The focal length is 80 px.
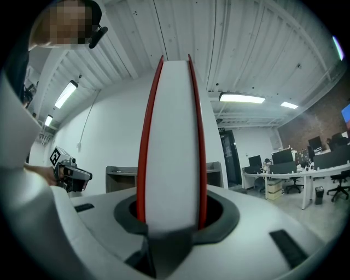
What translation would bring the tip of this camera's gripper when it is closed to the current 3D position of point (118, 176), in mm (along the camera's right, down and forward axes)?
(-528, 276, 545)

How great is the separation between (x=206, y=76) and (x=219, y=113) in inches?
46.26

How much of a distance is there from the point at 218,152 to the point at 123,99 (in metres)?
1.354

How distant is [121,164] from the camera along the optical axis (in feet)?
2.337

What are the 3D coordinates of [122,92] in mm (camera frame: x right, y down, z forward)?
(-860, -790, 1070)

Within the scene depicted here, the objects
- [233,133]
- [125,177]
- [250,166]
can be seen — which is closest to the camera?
[125,177]

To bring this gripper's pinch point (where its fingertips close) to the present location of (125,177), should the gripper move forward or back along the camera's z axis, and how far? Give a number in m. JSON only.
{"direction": "forward", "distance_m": 0.539}

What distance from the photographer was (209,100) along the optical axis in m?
0.792

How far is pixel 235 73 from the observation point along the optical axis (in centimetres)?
117.7

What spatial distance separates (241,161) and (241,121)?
5.506ft

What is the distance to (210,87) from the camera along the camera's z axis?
1.571 m

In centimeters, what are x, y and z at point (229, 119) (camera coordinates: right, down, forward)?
(208.0, -85.3, 282.5)

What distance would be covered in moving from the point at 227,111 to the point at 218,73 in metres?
1.400

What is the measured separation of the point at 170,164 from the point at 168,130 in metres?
0.025

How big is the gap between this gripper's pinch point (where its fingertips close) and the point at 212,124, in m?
0.716

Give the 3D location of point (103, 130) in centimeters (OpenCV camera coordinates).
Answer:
(-95.5, -13.8, 88.2)

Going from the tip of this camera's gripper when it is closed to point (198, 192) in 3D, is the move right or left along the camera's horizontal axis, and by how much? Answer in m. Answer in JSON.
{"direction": "right", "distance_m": 0.024}

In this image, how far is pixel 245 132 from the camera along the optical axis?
3.055 metres

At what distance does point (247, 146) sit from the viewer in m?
2.870

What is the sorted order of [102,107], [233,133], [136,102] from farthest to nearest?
[233,133], [102,107], [136,102]

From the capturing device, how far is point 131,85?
1.082 m

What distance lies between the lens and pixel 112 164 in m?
0.722

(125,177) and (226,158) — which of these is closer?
(125,177)

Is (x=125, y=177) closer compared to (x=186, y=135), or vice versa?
(x=186, y=135)

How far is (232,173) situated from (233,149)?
3.405 ft

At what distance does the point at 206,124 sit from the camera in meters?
0.710

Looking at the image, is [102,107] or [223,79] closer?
[102,107]
